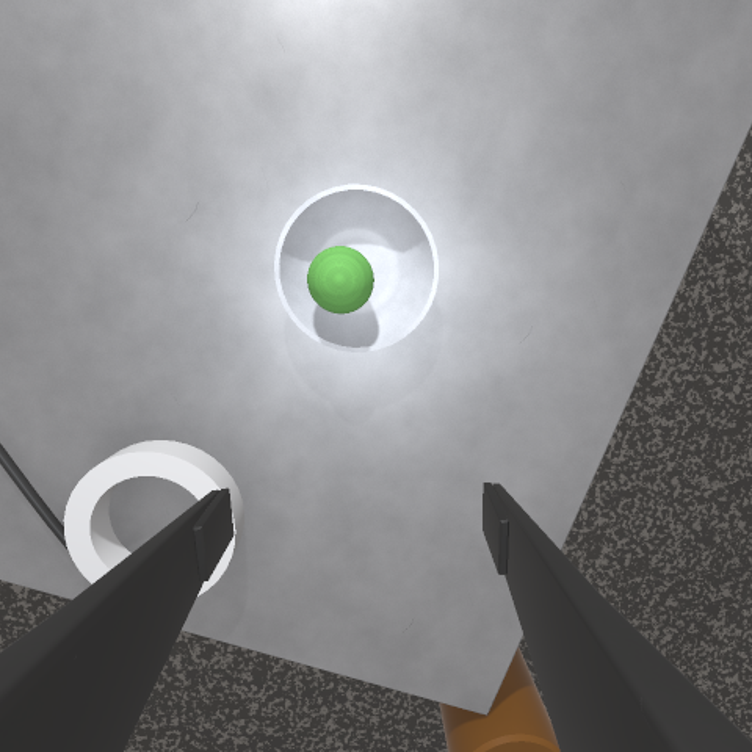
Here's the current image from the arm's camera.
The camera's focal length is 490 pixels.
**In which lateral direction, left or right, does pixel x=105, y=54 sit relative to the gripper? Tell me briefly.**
Relative to my fingers, pixel x=105, y=54 is on my left.

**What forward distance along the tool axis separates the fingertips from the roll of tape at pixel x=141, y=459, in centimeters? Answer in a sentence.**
The forward distance from the fingertips along the gripper's axis to the roll of tape at pixel x=141, y=459 is 16.4cm.

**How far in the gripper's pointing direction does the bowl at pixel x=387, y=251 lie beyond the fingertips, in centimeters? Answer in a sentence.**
The axial distance from the jaws to the bowl at pixel x=387, y=251 is 19.7cm.

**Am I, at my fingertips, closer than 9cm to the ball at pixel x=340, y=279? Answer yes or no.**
No.

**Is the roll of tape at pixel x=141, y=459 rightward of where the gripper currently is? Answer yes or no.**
No.

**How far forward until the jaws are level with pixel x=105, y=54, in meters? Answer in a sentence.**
Only counting the approach direction, pixel x=105, y=54 is forward of the fingertip plane by 0.199m.

